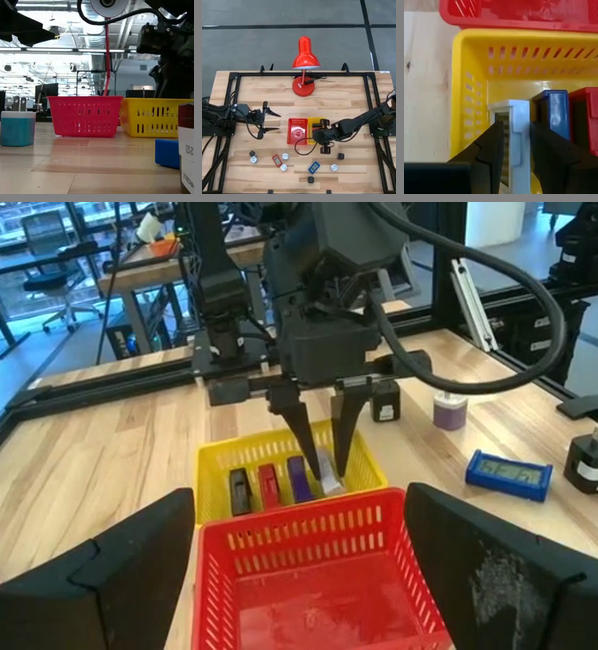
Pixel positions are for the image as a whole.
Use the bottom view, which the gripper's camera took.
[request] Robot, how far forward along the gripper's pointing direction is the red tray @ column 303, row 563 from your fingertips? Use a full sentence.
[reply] The fingertips would draw even with the red tray @ column 303, row 563 after a forward move of 6.5 inches.
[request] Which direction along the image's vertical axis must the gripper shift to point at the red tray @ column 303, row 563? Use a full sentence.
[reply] From the wrist cam's viewpoint, getting the tool on the red tray @ column 303, row 563 means going down.
